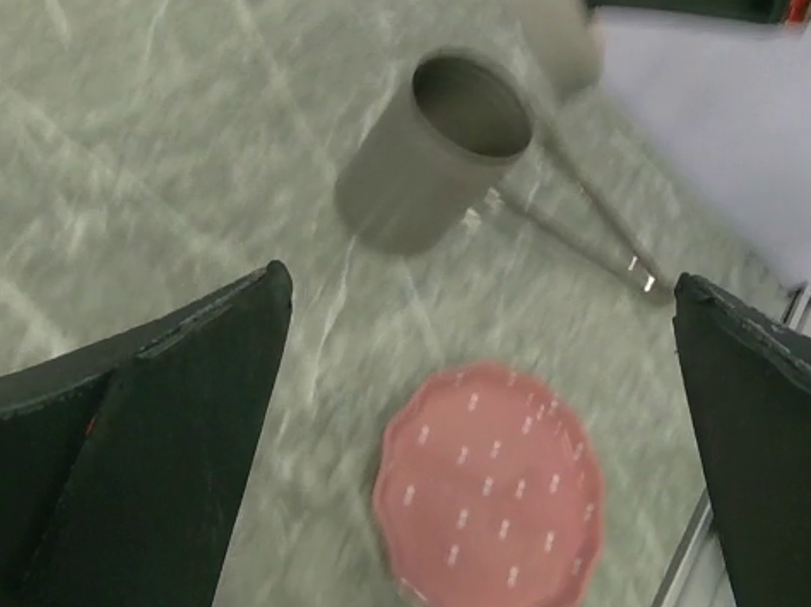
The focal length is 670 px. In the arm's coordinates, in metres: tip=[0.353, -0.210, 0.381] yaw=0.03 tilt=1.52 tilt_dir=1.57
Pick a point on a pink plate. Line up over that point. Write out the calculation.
Pink plate: at (488, 493)
Where the gripper would land: (205, 539)
Error right in the image ≈ 0.192 m
Error up in the image ≈ 0.050 m
Image right, in the arm's axes = (cos(yaw), sin(yaw)) = (cos(0.03), sin(0.03)) = (1.000, 0.030)
Image up, in the arm's axes = (-sin(yaw), cos(yaw)) = (-0.030, 1.000)
Move = error right × image right + error up × image up = 0.192 × (1.000, 0.030) + 0.050 × (-0.030, 1.000) = (0.191, 0.056) m
Target = tip + move = (0.353, -0.210) + (0.191, 0.056) = (0.544, -0.154) m
Length of the move = √(0.191² + 0.056²) = 0.199 m
Lined up already (within 0.02 m)? 0.199 ≥ 0.02, so no
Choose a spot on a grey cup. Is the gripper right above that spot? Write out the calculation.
Grey cup: at (438, 106)
Where the gripper would land: (205, 539)
Error right in the image ≈ 0.083 m
Error up in the image ≈ 0.316 m
Image right, in the arm's axes = (cos(yaw), sin(yaw)) = (cos(0.03), sin(0.03)) = (1.000, 0.030)
Image up, in the arm's axes = (-sin(yaw), cos(yaw)) = (-0.030, 1.000)
Move = error right × image right + error up × image up = 0.083 × (1.000, 0.030) + 0.316 × (-0.030, 1.000) = (0.074, 0.318) m
Target = tip + move = (0.353, -0.210) + (0.074, 0.318) = (0.427, 0.108) m
Length of the move = √(0.074² + 0.318²) = 0.326 m
Lined up (within 0.02 m)? 0.326 ≥ 0.02, so no
